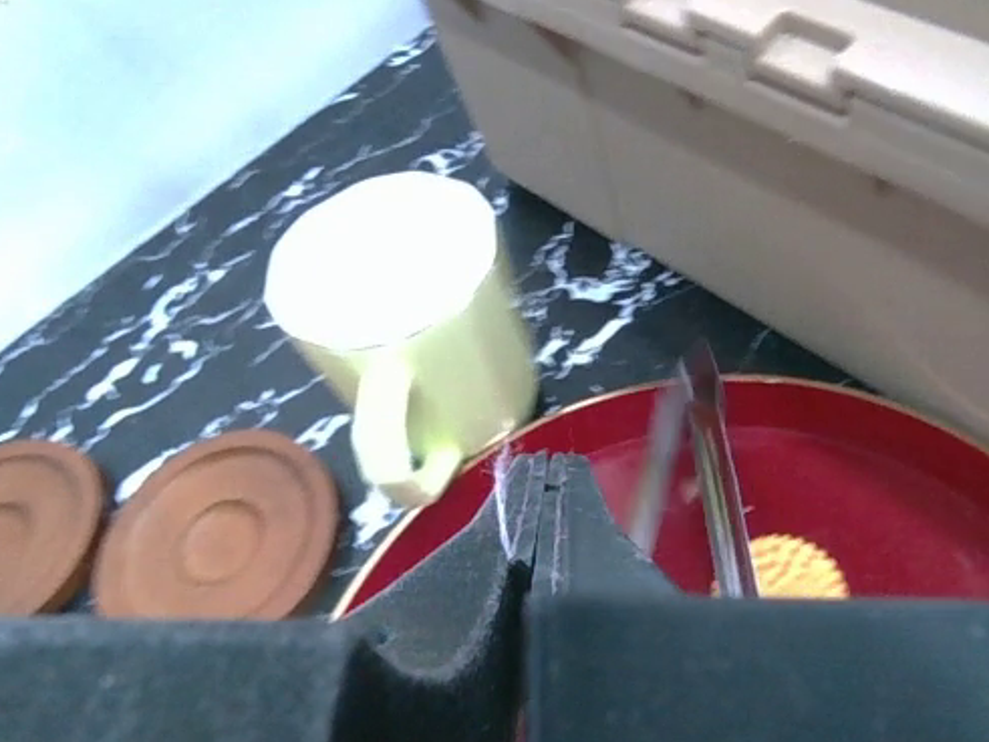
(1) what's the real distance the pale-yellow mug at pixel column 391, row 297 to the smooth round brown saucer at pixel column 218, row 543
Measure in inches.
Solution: 6.3 in.
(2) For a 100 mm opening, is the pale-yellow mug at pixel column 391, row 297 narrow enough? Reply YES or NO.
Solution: YES.
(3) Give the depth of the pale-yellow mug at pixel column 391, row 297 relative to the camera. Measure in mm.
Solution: 298 mm.
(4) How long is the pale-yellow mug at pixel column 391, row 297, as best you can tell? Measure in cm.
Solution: 11.1 cm.
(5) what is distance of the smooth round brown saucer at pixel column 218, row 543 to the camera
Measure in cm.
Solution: 38.1 cm.
